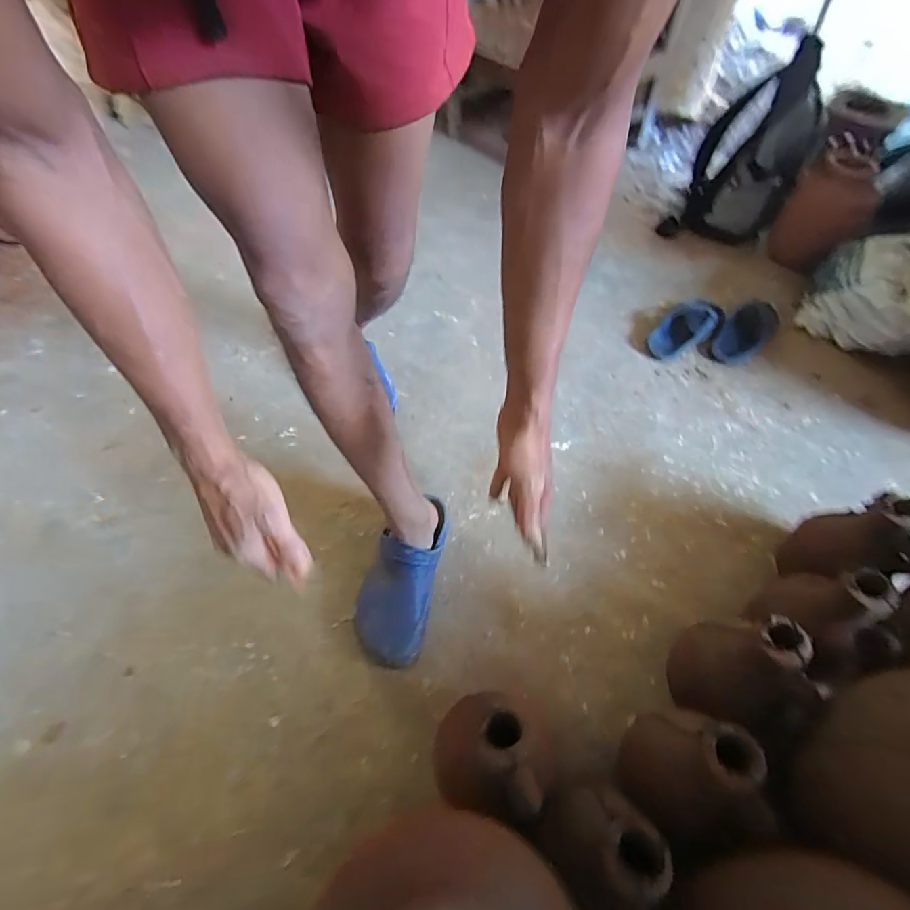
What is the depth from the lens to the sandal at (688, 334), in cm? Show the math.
Edges: (646, 352), (720, 309)
True size across the view: about 20.3 cm
Size in pixels = sqrt((720 - 646)^2 + (352 - 309)^2) = 86 px
Focal length: about 500 px
Distance = focal length * true size / size in pixels = 500 * 20.3 / 86 = 118.0 cm
